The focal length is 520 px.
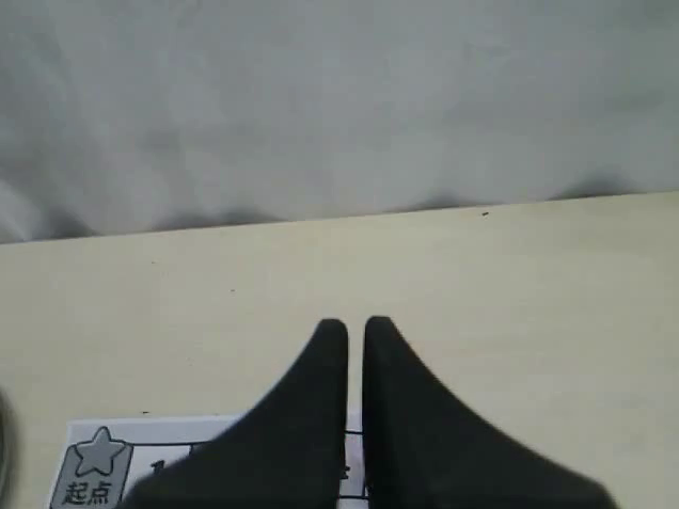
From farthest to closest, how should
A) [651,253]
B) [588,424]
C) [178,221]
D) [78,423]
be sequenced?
[178,221]
[651,253]
[78,423]
[588,424]

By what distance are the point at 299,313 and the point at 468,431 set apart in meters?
0.438

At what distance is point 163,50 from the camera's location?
17.24 inches

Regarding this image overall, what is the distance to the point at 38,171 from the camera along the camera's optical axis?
0.537 meters

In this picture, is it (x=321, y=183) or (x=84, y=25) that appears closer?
(x=84, y=25)

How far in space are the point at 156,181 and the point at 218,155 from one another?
0.259 ft

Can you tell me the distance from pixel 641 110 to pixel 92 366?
1.856 ft

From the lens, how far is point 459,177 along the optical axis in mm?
559

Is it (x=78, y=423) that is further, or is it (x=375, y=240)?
(x=375, y=240)

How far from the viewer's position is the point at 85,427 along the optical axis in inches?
17.55

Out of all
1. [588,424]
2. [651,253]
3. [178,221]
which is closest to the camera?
[588,424]

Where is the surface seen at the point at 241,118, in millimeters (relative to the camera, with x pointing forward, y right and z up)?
(494, -92, 128)

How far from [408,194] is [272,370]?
0.240 m

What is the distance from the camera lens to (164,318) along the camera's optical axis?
0.513 meters

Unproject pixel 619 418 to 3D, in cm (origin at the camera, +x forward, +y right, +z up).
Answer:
(41.6, 21.6, -12.7)

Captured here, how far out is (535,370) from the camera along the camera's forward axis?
447mm

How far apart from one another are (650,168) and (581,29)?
0.202m

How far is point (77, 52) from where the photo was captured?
43.7cm

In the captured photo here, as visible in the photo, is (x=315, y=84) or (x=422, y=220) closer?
(x=315, y=84)

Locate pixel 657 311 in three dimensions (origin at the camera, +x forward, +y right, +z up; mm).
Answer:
(478, 284, -50)

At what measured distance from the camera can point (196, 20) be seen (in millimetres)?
419

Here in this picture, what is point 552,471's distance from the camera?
6.1 centimetres

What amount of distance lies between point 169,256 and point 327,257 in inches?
6.74
